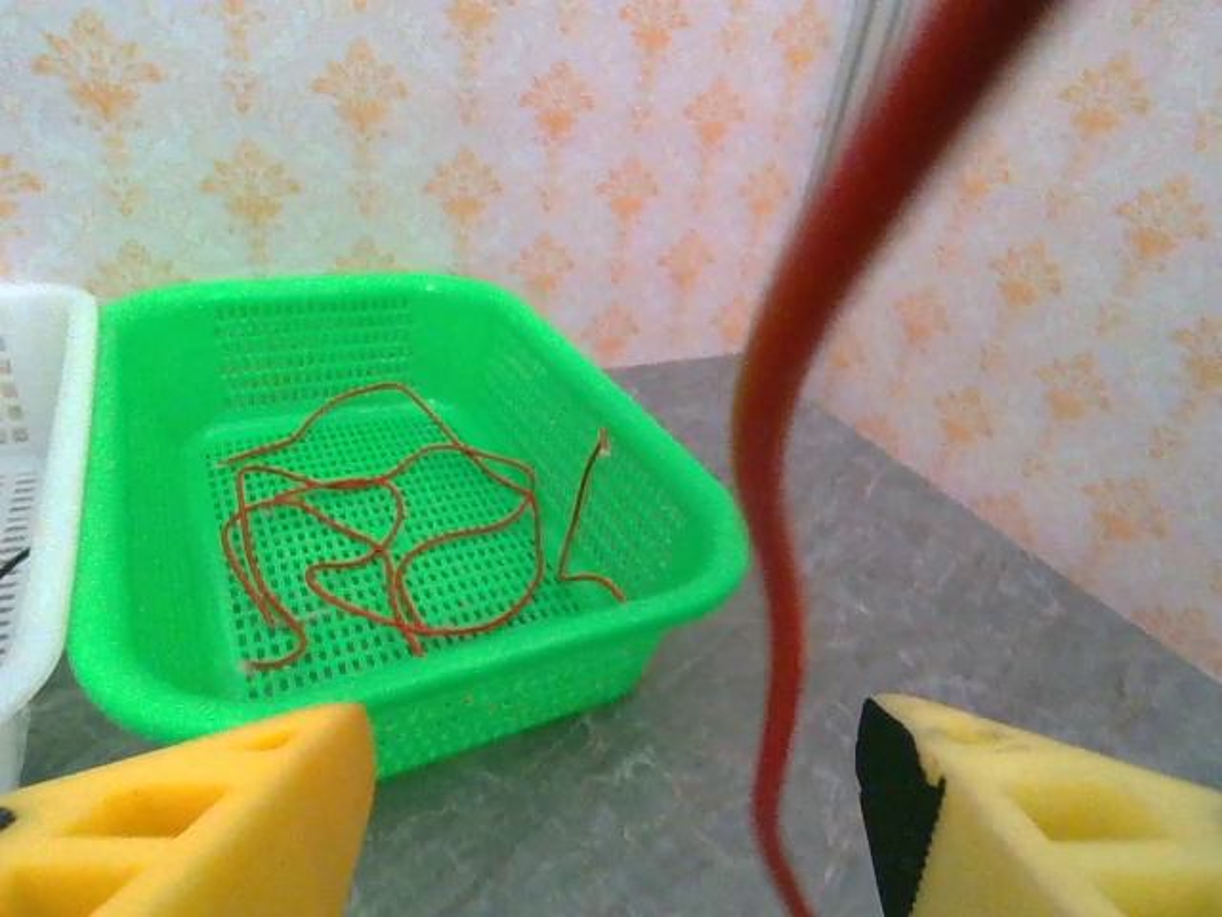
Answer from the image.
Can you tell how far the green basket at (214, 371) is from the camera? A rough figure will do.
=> I'd estimate 50cm.
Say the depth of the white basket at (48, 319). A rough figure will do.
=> Estimated at 43cm.
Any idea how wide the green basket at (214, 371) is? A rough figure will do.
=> The green basket at (214, 371): about 27cm.
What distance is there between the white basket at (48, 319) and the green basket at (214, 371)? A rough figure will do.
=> Approximately 9cm.
